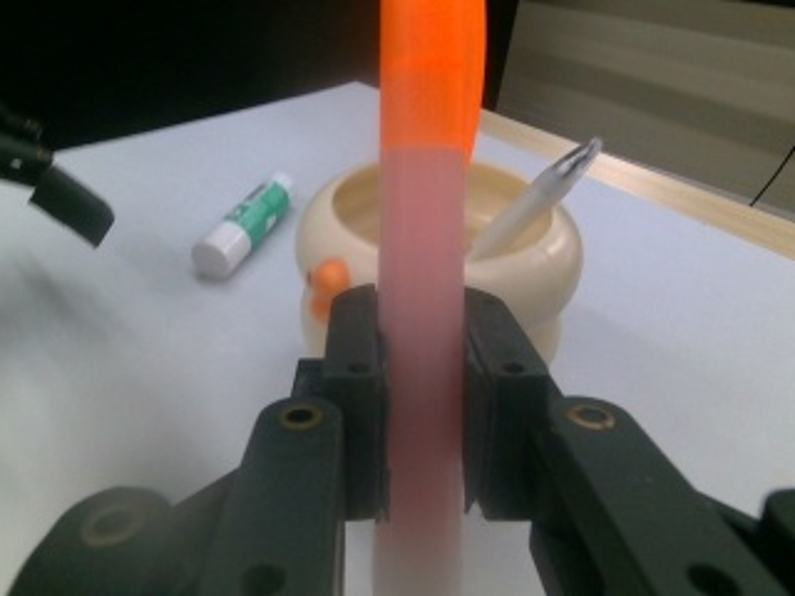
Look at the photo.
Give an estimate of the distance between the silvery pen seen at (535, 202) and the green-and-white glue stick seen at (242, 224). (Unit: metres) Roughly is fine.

Roughly 0.19 m in a straight line.

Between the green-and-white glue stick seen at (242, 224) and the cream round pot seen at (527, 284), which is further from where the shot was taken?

Farther: the green-and-white glue stick

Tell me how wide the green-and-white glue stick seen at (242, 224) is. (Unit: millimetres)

About 26 mm across.

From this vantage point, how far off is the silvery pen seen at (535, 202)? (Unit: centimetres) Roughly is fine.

Approximately 18 cm.

